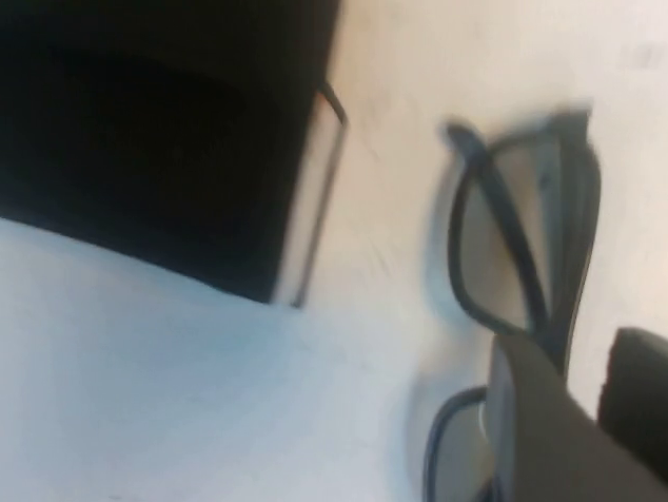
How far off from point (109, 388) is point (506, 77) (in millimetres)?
189

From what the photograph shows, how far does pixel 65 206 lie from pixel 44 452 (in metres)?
0.11

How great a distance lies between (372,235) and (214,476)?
0.11 metres

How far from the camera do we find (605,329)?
218 mm

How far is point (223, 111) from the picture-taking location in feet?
0.67

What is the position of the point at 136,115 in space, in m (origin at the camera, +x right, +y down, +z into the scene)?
(-0.066, -0.045, 0.212)

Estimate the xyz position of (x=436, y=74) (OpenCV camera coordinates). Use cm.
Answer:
(3.6, -6.2, 22.4)

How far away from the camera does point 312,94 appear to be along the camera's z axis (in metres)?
0.20

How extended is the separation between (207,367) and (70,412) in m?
0.06

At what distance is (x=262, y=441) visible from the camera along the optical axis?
0.784 ft

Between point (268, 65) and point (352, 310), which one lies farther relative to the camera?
point (352, 310)

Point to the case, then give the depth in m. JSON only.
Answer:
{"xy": [156, 124], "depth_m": 0.211}

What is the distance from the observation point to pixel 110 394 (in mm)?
250

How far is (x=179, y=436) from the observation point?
24.5cm

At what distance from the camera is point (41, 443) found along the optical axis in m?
0.25

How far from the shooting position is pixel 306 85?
20.0cm

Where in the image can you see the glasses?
[521,235]

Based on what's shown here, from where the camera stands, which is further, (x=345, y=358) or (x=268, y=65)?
(x=345, y=358)
